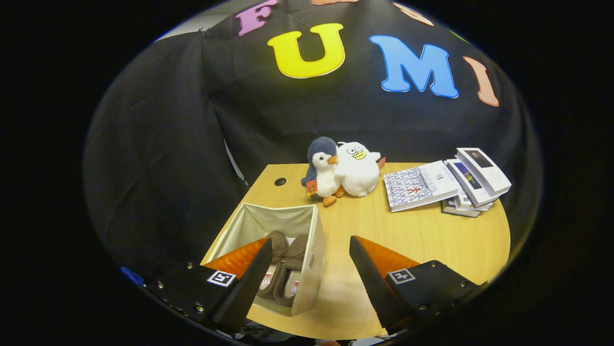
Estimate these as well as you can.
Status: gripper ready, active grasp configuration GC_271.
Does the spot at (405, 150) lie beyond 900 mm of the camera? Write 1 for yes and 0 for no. 0
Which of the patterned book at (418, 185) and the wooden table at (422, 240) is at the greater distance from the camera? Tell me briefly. Farther: the patterned book
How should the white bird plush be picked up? Grip it gently around its round body, as it is soft and will squash.
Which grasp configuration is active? GC_271
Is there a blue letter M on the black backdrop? Yes, there is.
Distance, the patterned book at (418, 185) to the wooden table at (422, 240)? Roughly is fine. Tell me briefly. Close to 211 mm.
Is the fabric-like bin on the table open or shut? Open
